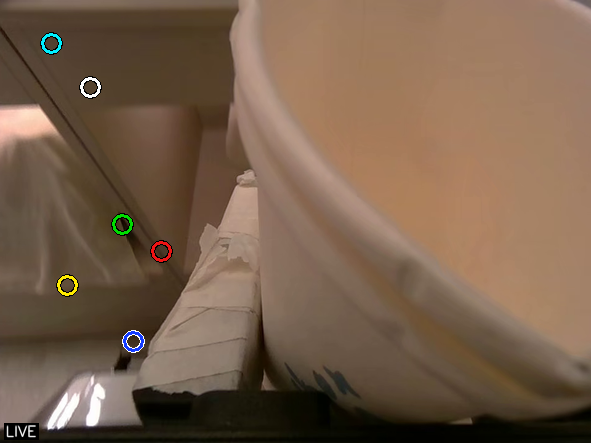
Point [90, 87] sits 36.3 cm from the camera.
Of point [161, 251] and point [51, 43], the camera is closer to point [51, 43].
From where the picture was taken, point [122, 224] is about 71.1 cm away.
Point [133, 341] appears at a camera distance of 104.9 cm.
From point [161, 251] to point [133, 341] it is 51.7 cm.
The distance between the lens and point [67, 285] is 72.7 cm.
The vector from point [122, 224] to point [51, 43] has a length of 43.1 cm.
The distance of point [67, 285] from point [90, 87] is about 48.4 cm.
